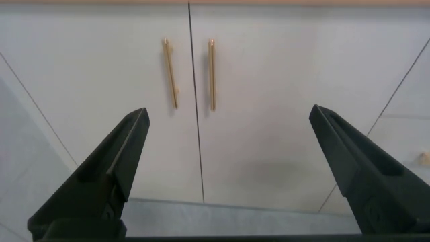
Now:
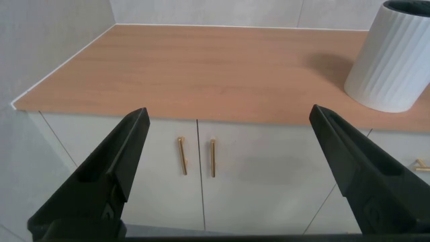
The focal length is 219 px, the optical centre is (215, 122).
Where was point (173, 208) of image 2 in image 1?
[163, 171]
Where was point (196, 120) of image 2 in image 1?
[188, 5]
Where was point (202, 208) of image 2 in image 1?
[200, 170]
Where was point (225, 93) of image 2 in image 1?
out of view
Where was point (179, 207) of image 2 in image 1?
[171, 170]
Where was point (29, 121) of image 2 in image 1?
out of view
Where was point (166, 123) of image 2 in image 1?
[146, 13]
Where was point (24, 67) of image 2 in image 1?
out of view
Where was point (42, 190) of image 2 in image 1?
out of view
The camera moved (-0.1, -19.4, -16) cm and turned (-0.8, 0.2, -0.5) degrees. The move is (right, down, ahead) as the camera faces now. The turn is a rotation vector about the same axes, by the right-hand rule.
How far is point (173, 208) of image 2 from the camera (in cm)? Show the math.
In image 1: (163, 171)
Lens distortion: small
Corrected for the turn = (163, 171) rotated by (0.8, -0.2, 0.5) degrees = (162, 167)
Parallax in y = 167 − 208 = -41 px
Pixels from centre = 167 − 122 = 45 px
Depth = (focal length × move down − pixels from centre × move ahead) / parallax = (219 × (-19.4) − 45 × (-16)) / (-41) = (-4248.6 − (-720)) / (-41) = -3528.6 / (-41) = 86.1 cm
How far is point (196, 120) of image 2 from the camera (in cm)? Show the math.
In image 1: (188, 5)
Lens distortion: small
Corrected for the turn = (188, 5) rotated by (0.8, -0.2, 0.5) degrees = (188, 1)
Parallax in y = 1 − 120 = -119 px
Pixels from centre = 1 − 122 = -121 px
Depth = (focal length × move down − pixels from centre × move ahead) / parallax = (219 × (-19.4) − (-121) × (-16)) / (-119) = (-4248.6 − 1936) / (-119) = -6184.6 / (-119) = 52.0 cm
